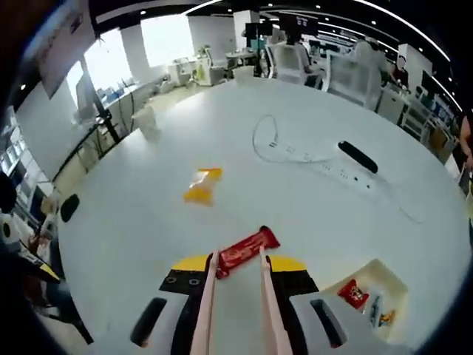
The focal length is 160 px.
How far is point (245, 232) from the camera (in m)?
0.221
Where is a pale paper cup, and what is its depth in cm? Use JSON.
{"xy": [146, 120], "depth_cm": 40.2}
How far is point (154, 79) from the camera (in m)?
3.151
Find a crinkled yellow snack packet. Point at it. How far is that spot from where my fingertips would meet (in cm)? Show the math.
Where the fingertips would meet: pixel (251, 247), depth ≈ 12.8 cm
Crinkled yellow snack packet: pixel (202, 186), depth ≈ 25.5 cm
Ahead = object depth − fingertip depth = 25.5 − 12.8 = 12.7 cm
Right of the fingertips ≈ -7.2 cm
Down from the fingertips ≈ -5.1 cm
Distance = √(ahead² + right² + down²) = √(12.7² + (-7.2)² + (-5.1)²) = 15.5 cm
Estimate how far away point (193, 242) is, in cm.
21.6
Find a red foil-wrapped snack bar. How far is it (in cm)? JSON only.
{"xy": [244, 250], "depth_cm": 19.4}
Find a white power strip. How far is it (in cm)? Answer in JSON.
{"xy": [325, 164], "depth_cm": 29.5}
